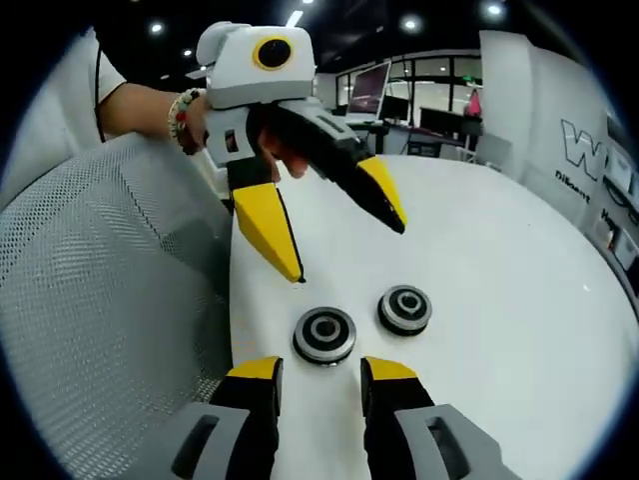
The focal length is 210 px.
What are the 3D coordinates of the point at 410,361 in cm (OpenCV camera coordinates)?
(6.5, 8.0, 13.2)

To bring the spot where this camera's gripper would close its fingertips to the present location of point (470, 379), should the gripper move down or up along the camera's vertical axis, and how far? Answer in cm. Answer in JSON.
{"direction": "down", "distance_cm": 3.7}

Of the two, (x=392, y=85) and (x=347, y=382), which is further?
(x=392, y=85)

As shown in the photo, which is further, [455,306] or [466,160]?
[466,160]

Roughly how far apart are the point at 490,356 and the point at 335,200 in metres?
0.299

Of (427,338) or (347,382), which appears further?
(427,338)

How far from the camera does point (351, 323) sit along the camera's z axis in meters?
0.139

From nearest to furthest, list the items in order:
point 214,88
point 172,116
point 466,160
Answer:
point 214,88
point 172,116
point 466,160

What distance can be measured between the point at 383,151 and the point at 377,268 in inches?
28.52

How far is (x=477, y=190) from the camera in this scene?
0.431 m

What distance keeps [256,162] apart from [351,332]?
11.9 cm

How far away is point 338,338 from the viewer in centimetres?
13.0

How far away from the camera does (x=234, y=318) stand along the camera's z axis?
0.532ft

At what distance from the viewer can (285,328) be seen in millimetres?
158

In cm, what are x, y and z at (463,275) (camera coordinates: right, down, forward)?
(15.9, 2.6, 19.9)

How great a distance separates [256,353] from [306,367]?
1.52 inches

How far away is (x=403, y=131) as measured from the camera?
66.72 inches

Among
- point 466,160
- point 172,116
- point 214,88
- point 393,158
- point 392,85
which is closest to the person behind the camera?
point 214,88

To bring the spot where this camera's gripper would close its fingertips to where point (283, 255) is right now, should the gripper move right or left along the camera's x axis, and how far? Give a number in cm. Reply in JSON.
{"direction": "left", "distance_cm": 2.0}

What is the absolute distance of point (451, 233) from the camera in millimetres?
264

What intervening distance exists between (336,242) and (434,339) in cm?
14.9

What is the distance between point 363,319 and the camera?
0.164 metres

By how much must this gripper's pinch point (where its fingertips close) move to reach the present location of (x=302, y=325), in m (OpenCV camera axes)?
(-0.018, -0.012, 0.013)

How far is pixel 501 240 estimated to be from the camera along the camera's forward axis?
25.6 cm

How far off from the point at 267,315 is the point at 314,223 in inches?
5.77

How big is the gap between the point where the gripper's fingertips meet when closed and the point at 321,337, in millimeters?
9

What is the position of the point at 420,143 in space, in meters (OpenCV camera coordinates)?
(0.992, -1.102, 1.764)
